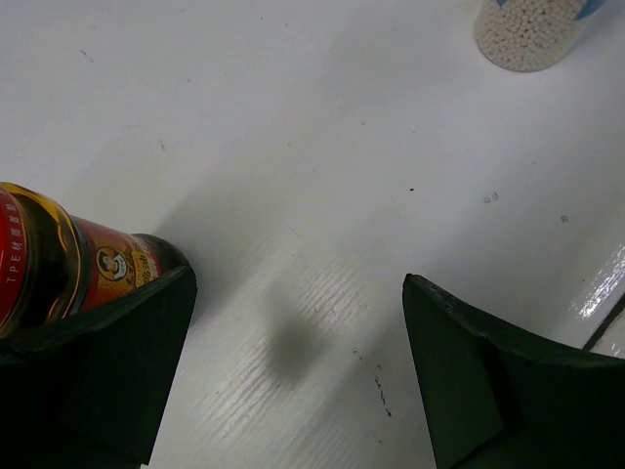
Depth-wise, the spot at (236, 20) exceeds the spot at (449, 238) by 0.047 m.
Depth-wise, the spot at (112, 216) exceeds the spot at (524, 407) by 0.183 m.
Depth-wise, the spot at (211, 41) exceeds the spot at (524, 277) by 0.056 m.
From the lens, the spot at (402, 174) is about 0.227 m away.
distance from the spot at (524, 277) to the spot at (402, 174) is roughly 0.088 m
